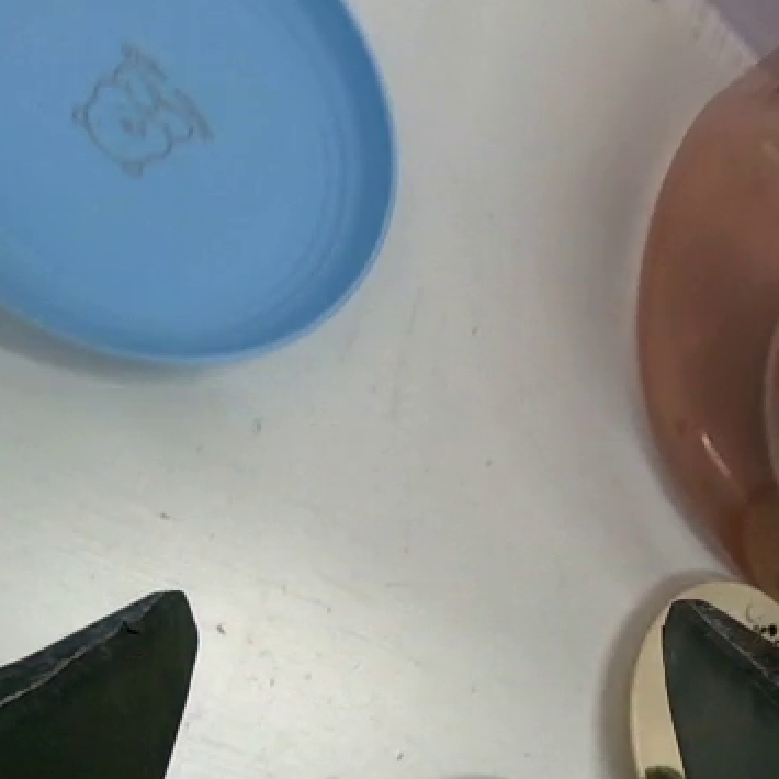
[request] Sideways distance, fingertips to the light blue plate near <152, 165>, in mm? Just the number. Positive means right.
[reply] -112
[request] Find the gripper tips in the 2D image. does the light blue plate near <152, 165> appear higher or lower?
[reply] higher
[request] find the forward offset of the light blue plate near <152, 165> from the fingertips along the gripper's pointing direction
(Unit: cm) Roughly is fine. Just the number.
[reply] 23
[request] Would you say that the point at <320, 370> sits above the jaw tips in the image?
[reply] yes
